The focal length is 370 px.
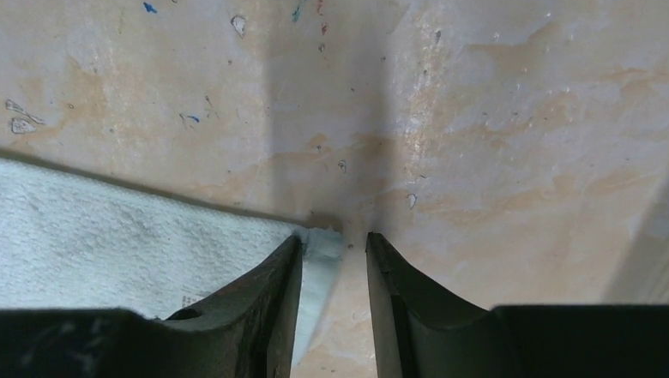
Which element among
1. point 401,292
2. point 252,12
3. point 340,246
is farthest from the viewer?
point 340,246

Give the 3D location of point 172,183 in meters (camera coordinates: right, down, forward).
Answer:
(-0.059, -0.002, 0.138)

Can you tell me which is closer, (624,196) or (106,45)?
(106,45)

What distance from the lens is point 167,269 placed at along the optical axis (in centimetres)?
15.7

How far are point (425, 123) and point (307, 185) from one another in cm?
4.8

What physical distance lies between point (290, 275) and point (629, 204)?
136mm

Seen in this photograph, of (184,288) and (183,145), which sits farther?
(184,288)

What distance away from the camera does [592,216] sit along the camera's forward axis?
0.472ft

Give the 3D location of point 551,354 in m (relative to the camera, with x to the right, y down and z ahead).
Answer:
(0.019, 0.014, 0.031)

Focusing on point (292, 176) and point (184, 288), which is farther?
point (184, 288)

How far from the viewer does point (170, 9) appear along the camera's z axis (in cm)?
10.9

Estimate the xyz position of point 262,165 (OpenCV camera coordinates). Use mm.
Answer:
(-26, -8, 134)

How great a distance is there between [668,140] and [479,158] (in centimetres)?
6.8

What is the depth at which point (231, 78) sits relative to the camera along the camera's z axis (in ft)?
0.391

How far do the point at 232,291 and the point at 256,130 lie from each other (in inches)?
2.33

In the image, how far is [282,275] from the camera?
0.097 metres

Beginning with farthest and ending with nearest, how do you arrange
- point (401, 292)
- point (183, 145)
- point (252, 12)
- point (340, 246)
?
point (340, 246), point (183, 145), point (252, 12), point (401, 292)

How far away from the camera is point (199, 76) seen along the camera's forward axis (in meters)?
0.119

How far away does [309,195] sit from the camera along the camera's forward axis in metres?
0.140

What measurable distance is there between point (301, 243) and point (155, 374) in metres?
0.104

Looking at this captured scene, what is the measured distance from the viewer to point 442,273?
159 mm

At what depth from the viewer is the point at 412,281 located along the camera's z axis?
0.093 meters

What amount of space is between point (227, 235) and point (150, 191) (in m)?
0.033
